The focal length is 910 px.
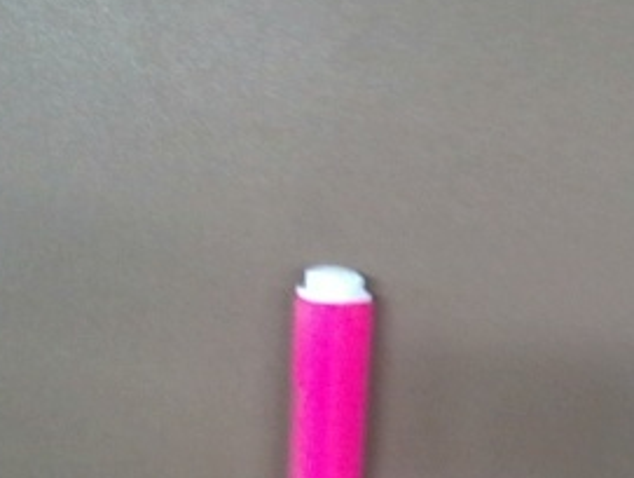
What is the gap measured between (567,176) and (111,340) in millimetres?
106

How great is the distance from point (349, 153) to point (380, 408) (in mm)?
56

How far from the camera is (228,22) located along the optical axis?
199 millimetres

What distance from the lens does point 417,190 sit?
0.194 metres

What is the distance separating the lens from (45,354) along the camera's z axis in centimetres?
21.0

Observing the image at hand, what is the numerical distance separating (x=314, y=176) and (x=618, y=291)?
70 millimetres

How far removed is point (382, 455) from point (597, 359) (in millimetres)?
52

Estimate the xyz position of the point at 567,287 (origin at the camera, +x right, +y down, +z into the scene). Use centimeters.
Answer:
(5.4, 1.0, 19.0)

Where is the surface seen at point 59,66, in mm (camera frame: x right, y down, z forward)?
(-54, -36, 206)

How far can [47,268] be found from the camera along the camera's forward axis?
0.209 m

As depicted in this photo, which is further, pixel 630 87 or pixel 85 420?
pixel 85 420

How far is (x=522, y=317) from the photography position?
0.629 ft

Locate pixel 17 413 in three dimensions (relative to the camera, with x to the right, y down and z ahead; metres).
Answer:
(-0.068, 0.040, 0.212)

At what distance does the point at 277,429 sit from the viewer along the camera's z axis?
0.202m

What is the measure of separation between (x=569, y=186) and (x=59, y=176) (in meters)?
0.110

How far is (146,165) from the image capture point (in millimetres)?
204

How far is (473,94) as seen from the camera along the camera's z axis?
191mm

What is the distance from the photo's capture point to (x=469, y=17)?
7.51 inches

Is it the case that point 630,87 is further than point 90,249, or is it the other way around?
point 90,249

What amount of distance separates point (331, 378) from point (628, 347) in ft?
0.211
